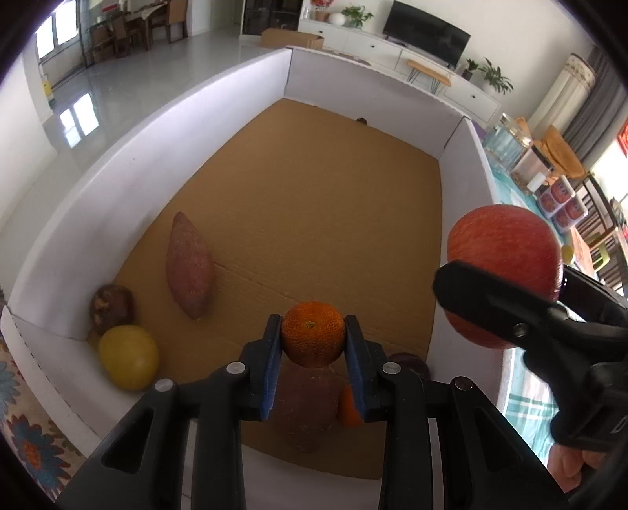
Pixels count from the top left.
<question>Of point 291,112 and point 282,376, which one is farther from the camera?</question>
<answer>point 291,112</answer>
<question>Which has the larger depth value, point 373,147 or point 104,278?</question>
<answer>point 373,147</answer>
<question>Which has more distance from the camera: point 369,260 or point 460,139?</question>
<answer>point 460,139</answer>
